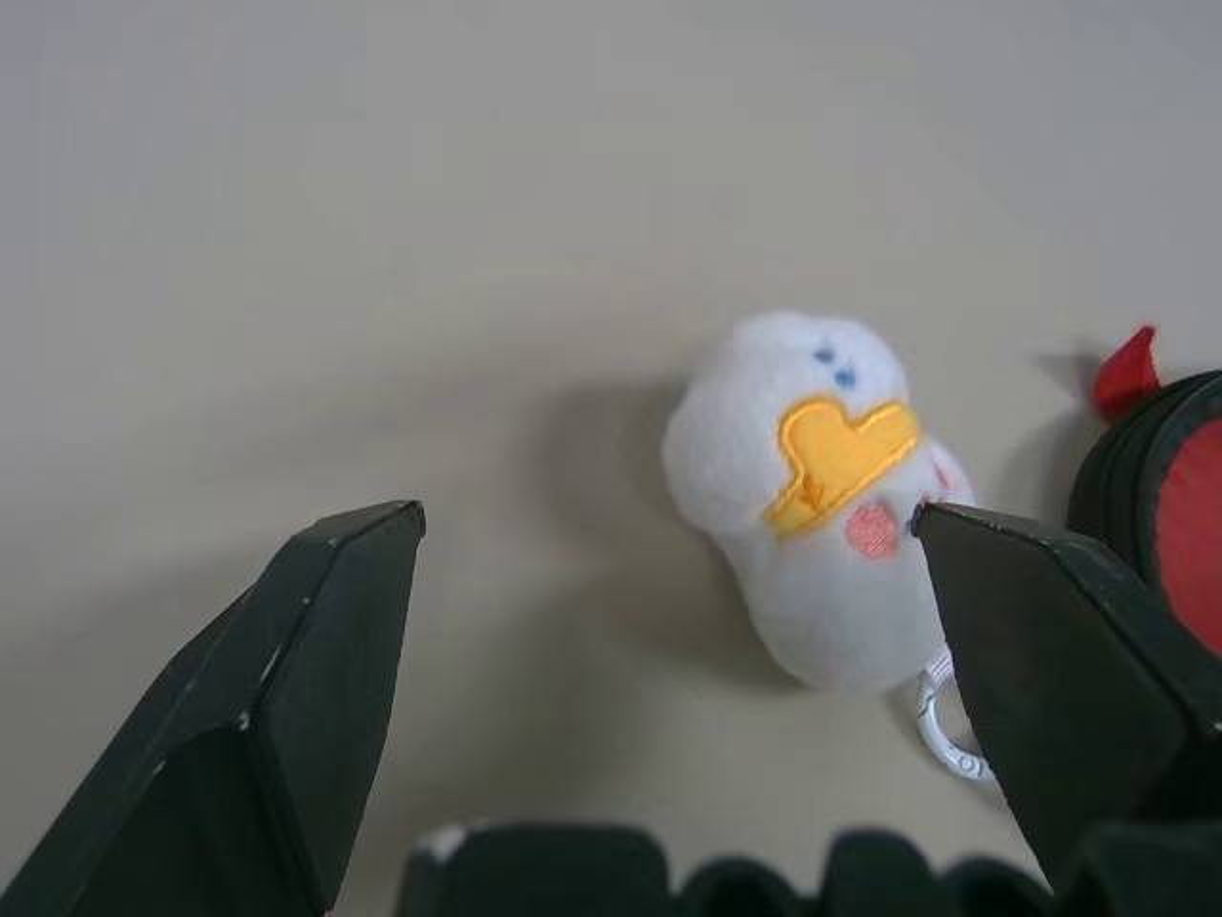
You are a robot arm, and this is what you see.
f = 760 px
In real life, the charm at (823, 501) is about 6.7cm long.
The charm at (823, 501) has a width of 4.5cm.
